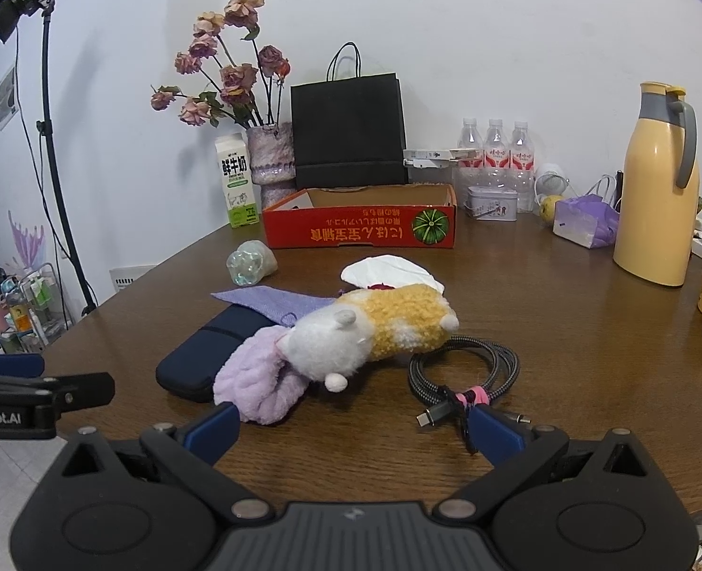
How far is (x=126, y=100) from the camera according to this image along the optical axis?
93.6 centimetres

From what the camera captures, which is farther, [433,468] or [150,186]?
[150,186]

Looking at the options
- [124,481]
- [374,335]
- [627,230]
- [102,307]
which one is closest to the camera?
[124,481]

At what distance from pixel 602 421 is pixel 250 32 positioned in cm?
81.6

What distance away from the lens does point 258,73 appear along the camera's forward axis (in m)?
0.798

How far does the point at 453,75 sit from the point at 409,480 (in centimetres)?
85.1

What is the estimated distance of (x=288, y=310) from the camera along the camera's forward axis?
1.135 ft

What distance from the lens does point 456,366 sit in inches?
11.15

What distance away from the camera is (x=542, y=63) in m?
0.637

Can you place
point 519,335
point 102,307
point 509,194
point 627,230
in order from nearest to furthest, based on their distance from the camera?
point 519,335 → point 627,230 → point 102,307 → point 509,194

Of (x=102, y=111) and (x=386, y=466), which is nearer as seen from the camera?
(x=386, y=466)

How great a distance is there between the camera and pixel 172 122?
3.096ft

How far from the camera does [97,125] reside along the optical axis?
100.1 cm

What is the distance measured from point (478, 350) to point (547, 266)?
262 millimetres

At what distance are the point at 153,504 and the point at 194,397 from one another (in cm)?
23.6

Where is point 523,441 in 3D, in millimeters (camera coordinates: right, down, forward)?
(49, 43, 83)

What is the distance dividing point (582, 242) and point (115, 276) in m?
1.616

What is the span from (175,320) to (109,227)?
44.33 inches

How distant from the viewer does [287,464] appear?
0.205m

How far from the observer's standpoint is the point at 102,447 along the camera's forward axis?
2.47 inches

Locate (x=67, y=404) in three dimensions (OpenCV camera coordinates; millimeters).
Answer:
(-136, 52, 120)

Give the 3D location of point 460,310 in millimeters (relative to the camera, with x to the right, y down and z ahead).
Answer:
(119, 26, 372)

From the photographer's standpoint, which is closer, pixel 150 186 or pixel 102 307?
pixel 102 307
